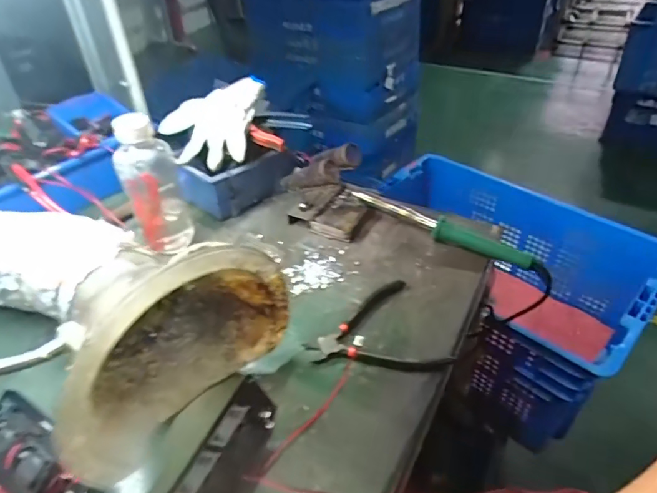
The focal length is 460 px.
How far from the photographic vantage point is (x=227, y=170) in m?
0.66

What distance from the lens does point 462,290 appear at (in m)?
0.56

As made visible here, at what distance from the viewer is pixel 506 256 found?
1.948 feet

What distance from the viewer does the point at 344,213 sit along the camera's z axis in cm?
66.6

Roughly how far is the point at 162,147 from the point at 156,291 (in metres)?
0.32

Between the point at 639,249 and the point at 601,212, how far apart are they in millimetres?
1344

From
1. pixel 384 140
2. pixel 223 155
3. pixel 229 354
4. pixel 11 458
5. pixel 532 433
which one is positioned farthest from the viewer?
pixel 384 140

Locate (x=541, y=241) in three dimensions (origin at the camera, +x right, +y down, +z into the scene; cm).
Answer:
(51.7, -1.3, 111.4)

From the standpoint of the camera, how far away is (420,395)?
45.1 centimetres

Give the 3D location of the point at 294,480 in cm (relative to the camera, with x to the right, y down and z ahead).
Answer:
(-2.9, 19.9, 39.2)

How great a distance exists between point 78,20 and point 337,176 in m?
0.58

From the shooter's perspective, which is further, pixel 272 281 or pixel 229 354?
pixel 229 354

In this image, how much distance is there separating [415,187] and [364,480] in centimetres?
87.4

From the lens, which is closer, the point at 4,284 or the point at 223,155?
the point at 4,284

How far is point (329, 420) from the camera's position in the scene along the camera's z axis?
0.43 meters

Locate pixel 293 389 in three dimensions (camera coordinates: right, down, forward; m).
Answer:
(-0.035, 0.143, 0.460)

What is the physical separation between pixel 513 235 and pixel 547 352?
0.46 meters

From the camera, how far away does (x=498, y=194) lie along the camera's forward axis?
112.2 centimetres

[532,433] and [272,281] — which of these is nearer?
[272,281]

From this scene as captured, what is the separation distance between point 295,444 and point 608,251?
3.126 ft

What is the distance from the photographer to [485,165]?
2763mm

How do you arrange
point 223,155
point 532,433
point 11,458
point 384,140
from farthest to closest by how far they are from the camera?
point 384,140 > point 532,433 > point 223,155 > point 11,458

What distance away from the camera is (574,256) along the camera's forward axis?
109.9 centimetres
